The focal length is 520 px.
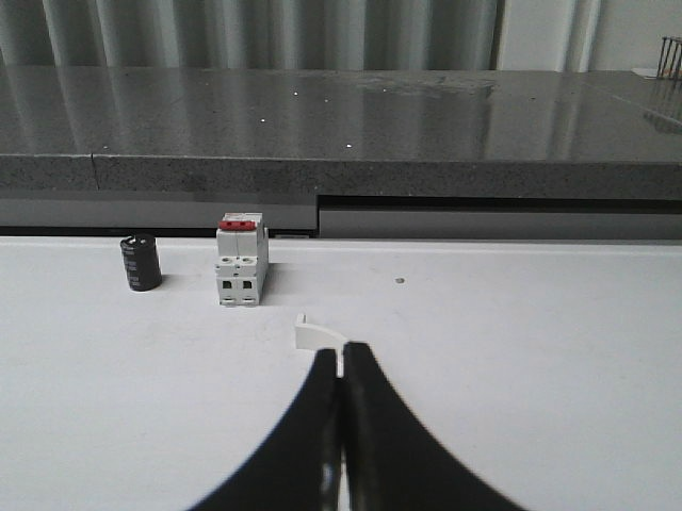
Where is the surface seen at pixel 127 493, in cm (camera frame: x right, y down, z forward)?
(-11.9, 14.2, 30.0)

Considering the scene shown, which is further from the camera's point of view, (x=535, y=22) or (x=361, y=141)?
(x=535, y=22)

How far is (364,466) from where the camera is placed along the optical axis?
7.2cm

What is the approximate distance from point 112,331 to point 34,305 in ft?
0.302

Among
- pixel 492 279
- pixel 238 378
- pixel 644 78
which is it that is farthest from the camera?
pixel 644 78

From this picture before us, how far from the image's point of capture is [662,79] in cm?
96.5

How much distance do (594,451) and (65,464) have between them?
322 mm

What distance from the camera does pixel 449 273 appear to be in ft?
1.724

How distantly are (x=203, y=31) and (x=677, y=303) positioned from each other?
913 mm

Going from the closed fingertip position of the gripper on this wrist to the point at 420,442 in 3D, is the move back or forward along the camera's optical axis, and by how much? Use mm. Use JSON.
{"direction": "back", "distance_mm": 40}

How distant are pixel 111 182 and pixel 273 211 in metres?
0.172

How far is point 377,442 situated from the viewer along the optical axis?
0.076 m

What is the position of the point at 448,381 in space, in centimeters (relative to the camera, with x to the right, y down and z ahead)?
(8.1, 10.1, 38.4)

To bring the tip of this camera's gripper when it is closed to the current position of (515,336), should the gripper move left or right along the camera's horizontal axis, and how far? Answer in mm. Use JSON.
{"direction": "right", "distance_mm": 143}

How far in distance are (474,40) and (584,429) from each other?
2.788 ft

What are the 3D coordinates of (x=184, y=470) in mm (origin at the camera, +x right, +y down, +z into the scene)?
(-91, 135, 315)

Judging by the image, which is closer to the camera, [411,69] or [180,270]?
[180,270]

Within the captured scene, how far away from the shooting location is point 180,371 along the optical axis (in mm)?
393

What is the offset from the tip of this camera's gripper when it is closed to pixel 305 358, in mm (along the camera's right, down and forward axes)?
(-28, 57, 291)

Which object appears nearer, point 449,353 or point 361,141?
point 449,353

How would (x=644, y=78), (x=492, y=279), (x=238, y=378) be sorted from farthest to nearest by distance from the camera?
(x=644, y=78) → (x=492, y=279) → (x=238, y=378)

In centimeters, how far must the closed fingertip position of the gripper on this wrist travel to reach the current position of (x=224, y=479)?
23.0

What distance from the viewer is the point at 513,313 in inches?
18.22

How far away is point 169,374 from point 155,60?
0.832m

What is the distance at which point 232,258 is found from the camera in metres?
0.458

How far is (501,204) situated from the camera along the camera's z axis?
58.5cm

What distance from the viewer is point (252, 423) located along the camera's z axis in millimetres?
347
